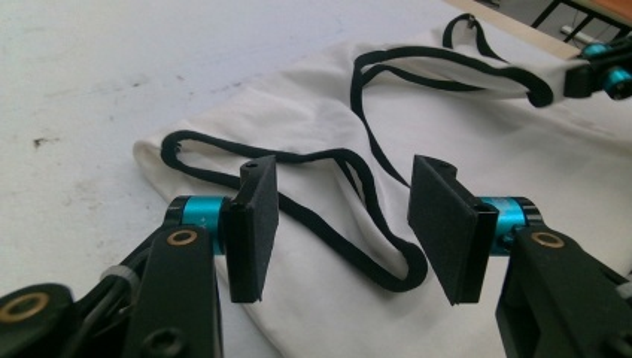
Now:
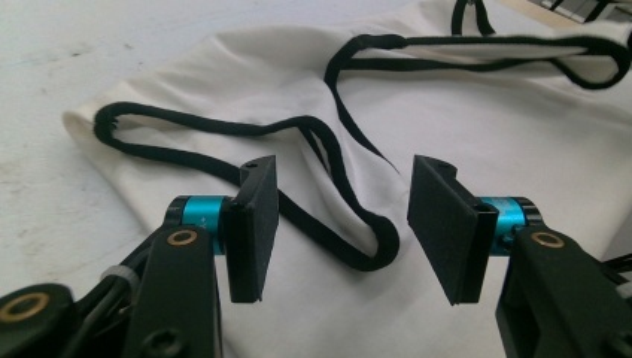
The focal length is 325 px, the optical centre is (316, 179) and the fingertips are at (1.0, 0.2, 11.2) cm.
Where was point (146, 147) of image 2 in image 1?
[201, 171]
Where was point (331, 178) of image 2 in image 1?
[365, 206]
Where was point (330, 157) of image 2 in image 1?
[364, 187]
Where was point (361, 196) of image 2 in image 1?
[391, 223]
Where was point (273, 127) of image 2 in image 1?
[311, 156]
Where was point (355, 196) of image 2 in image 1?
[386, 223]
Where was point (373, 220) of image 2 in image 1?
[403, 246]
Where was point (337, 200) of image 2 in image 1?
[370, 226]
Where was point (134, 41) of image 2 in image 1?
[185, 72]
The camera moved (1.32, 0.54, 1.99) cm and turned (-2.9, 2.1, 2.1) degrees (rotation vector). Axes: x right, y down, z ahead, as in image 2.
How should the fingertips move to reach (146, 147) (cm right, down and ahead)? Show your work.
Match in image 1: (201, 171)
Lens distortion: small
Without the rotation = (201, 171) rotated by (2.9, -2.1, -2.1) degrees = (187, 159)
Shift in x = 187 - 146 = 41 px
Pixels from centre = 187 - 316 = -129 px
Depth = (focal length · move right - pixels from centre · move ahead) / shift = (325 · 1.32 - (-129) · 1.99) / 41 = (429 - (-256.71)) / 41 = 685.71 / 41 = 16.7 cm
Right of the camera = (x - centre x) · depth / focal length = (146 - 316) · 16.7 / 325 = -8.7 cm
Down from the camera = (y - centre y) · depth / focal length = (147 - 179) · 16.7 / 325 = -1.6 cm
Offset = (right, down, depth) - fingertips = (-8.7, -1.6, 16.7) - (1.0, 0.2, 11.2) = (-9.7, -1.8, 5.5) cm
Between the fingers? no
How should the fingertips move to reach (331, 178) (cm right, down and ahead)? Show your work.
Match in image 1: (365, 206)
Lens distortion: small
Without the rotation = (365, 206) rotated by (2.9, -2.1, -2.1) degrees = (353, 188)
Shift in x = 353 - 331 = 22 px
Pixels from centre = 353 - 316 = 37 px
Depth = (focal length · move right - pixels from centre · move ahead) / shift = (325 · 1.32 - 37 · 1.99) / 22 = (429 - 73.63) / 22 = 355.37 / 22 = 16.2 cm
Right of the camera = (x - centre x) · depth / focal length = (331 - 316) · 16.2 / 325 = 0.7 cm
Down from the camera = (y - centre y) · depth / focal length = (178 - 179) · 16.2 / 325 = 0.0 cm
Offset = (right, down, depth) - fingertips = (0.7, 0.0, 16.2) - (1.0, 0.2, 11.2) = (-0.3, -0.2, 5.0) cm
Between the fingers? no
